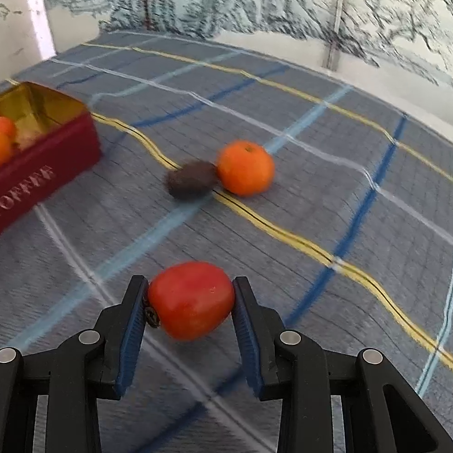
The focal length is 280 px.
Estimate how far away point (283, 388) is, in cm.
6.3
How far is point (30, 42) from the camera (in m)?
0.877
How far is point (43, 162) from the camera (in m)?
0.198
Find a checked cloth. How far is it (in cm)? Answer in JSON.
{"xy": [371, 184], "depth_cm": 21.4}
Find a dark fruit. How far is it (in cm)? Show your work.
Pixel: (191, 180)
Edge pixels: (167, 190), (216, 170)
Apparent size = √((216 - 167)² + (190 - 170)²) = 53 px
Actual size ≈ 3.7 cm
Depth = focal length × actual size / apparent size = 280 × 3.7 / 53 = 19.5 cm
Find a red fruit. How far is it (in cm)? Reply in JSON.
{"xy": [189, 299], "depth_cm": 10.2}
